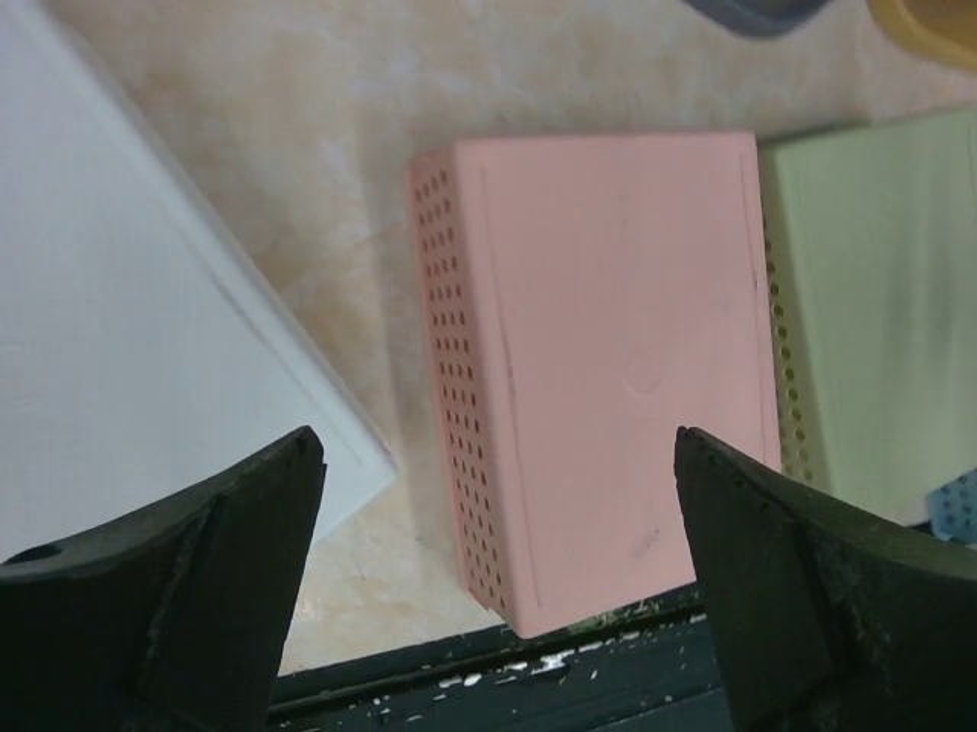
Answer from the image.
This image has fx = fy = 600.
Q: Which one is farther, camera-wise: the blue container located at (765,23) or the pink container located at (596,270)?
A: blue container
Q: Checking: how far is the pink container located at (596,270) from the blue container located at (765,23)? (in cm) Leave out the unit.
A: 27
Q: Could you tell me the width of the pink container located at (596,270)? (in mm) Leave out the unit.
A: 209
